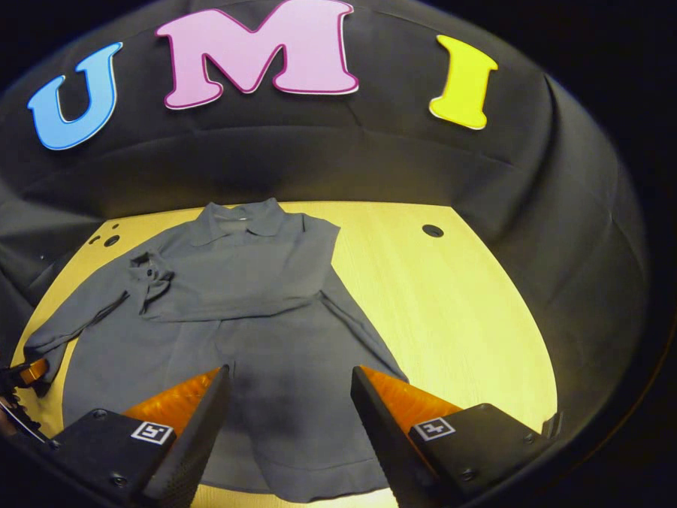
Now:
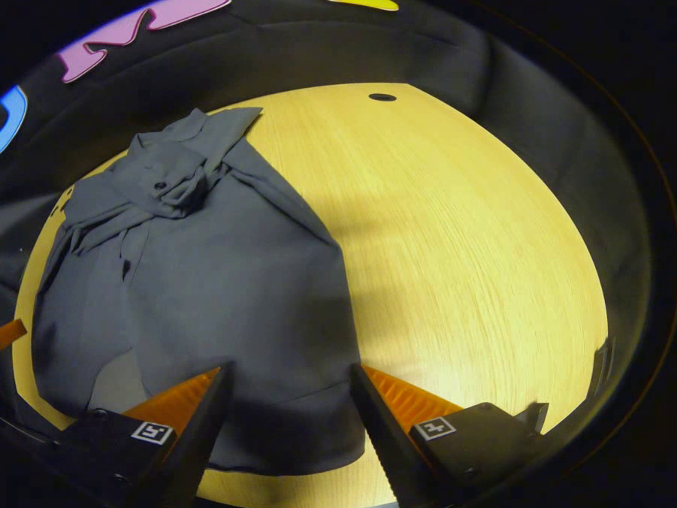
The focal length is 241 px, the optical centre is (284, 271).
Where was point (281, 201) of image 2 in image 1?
[367, 337]
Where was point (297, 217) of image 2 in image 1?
[378, 352]
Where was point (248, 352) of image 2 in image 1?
[342, 439]
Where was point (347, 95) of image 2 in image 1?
[403, 220]
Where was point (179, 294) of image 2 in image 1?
[287, 397]
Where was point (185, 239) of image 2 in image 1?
[288, 351]
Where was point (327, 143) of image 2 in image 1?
[395, 282]
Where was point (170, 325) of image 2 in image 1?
[279, 419]
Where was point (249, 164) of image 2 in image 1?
[341, 295]
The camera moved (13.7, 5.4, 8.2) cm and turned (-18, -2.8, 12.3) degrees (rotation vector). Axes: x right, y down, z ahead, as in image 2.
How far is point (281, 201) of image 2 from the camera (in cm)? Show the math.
Match in image 1: (367, 337)
Lens distortion: too large to triangulate
Estimated depth ≈ 22.2 cm
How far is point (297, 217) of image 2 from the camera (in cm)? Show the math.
Match in image 1: (378, 352)
Lens distortion: too large to triangulate
Estimated depth ≈ 20.9 cm
